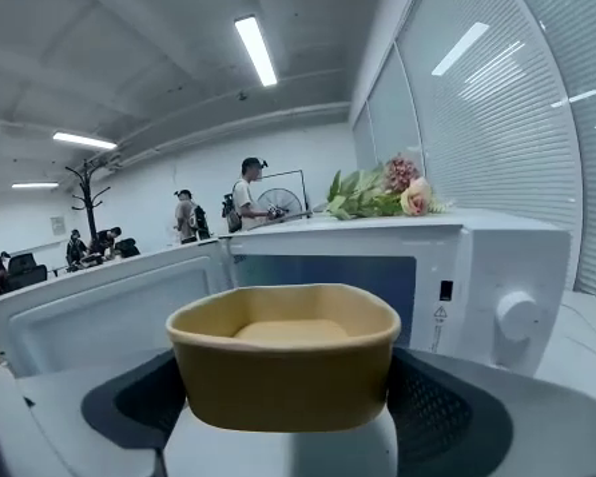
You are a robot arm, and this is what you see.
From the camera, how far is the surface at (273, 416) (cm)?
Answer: 5.5 centimeters
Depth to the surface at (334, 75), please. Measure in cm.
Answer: 318.8 centimeters
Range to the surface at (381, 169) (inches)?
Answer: 14.5 inches
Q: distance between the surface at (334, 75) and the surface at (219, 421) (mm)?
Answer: 4433 millimeters
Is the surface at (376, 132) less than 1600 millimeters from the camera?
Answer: no
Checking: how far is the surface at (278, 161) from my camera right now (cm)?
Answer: 421.5 centimeters
